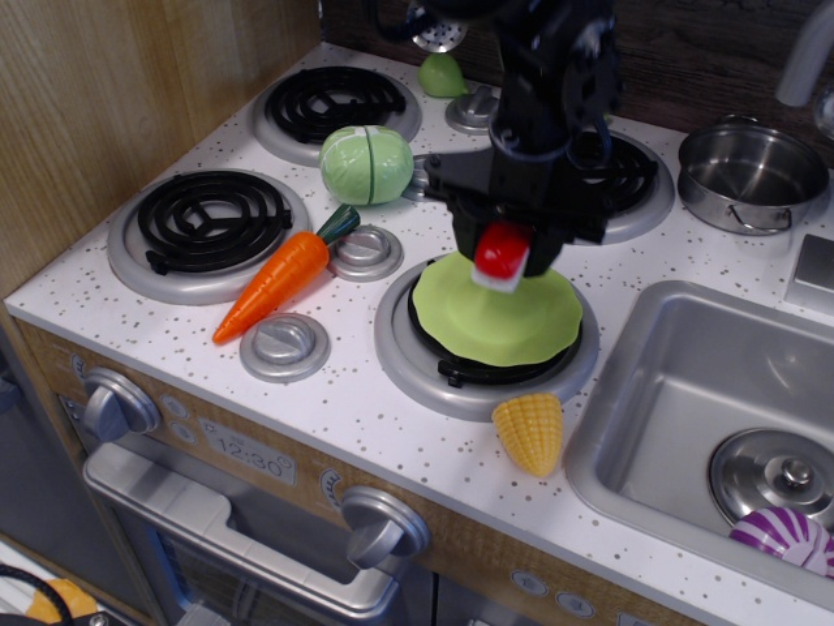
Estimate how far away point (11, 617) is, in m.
0.263
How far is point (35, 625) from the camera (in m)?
0.261
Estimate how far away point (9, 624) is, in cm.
26.1
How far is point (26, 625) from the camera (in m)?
0.261
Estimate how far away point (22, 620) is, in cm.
26.2
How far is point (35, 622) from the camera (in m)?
0.262
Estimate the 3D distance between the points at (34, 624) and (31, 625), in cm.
0.1
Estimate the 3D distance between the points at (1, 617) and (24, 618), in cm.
0.8
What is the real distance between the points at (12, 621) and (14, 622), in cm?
0.1
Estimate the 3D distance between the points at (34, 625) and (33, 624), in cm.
0.1
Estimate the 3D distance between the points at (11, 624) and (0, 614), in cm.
0.5
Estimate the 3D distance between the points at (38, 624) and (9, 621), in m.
0.010
